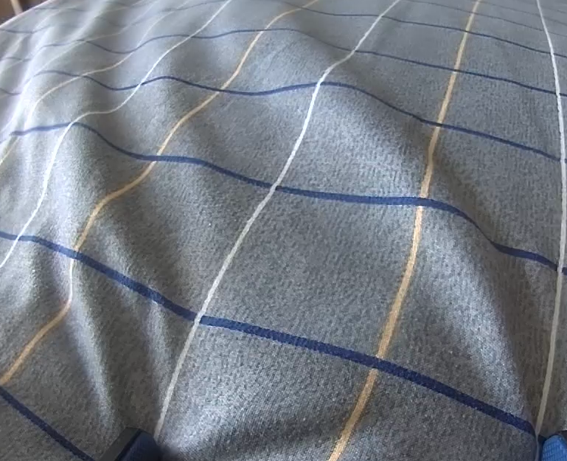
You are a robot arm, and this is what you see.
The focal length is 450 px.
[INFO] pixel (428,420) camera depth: 8.4 cm
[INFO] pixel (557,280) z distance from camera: 10.3 cm
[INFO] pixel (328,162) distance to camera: 14.7 cm
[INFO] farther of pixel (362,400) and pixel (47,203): Pixel (47,203)
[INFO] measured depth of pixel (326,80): 18.0 cm
